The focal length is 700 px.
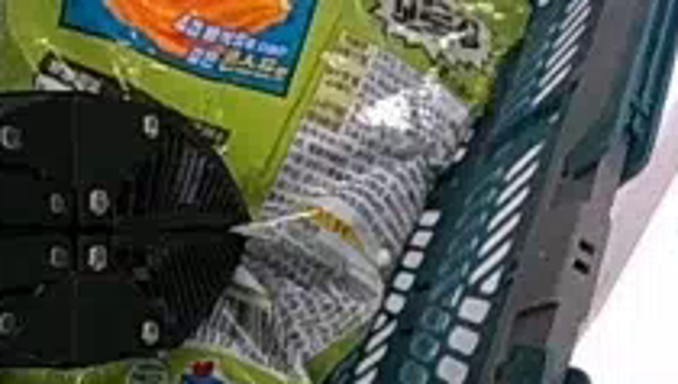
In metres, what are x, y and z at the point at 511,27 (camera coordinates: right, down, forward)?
(0.074, -0.071, 0.296)

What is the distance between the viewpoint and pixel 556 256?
0.162m

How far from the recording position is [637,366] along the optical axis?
341 millimetres

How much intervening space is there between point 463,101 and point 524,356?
0.157 m

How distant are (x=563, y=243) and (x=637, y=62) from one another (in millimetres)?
58

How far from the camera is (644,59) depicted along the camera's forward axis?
7.23 inches

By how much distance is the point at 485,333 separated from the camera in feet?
0.574

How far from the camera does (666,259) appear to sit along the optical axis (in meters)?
0.369

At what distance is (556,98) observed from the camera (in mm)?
221

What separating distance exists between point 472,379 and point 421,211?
0.119 meters

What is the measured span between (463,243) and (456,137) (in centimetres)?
7.0

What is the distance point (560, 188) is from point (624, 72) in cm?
3.7

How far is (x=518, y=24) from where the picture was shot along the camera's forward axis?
0.971 ft

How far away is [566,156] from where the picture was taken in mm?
189

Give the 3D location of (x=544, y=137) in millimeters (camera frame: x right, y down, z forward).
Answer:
(64, -17, 214)

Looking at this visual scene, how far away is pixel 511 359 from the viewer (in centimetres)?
15.5

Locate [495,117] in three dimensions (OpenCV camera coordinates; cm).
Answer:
(6.1, -2.9, 26.9)

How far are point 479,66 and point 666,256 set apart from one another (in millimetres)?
172
